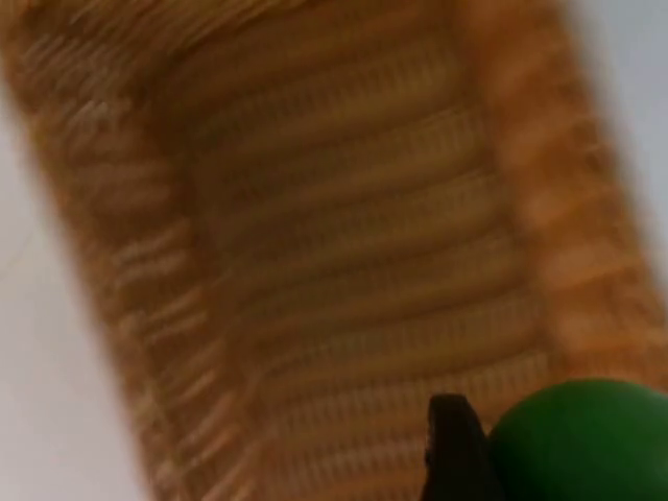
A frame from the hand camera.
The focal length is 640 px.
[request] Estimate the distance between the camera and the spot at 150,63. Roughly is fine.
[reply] 0.26 m
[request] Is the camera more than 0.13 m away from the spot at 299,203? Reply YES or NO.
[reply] YES
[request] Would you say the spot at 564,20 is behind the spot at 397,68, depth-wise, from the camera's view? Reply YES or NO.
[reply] NO
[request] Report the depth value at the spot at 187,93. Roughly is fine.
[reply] 0.26 m
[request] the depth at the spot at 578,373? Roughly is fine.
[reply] 0.24 m
